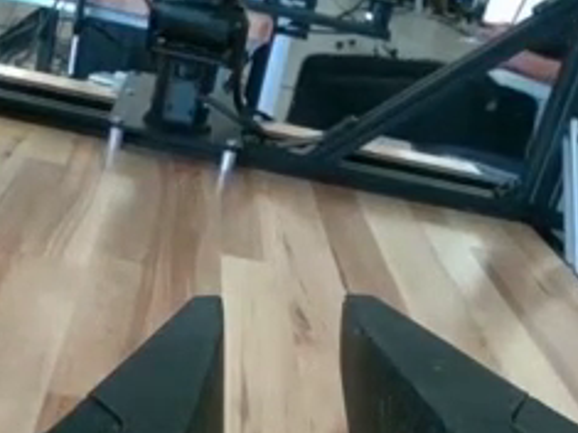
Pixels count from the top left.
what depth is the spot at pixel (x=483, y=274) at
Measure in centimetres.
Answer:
66.0
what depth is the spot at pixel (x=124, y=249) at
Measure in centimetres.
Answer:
53.9
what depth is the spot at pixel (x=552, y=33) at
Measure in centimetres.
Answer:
75.1
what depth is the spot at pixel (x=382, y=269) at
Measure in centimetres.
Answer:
61.9
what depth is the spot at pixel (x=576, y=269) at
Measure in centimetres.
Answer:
72.5
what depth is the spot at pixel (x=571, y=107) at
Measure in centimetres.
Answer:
77.3
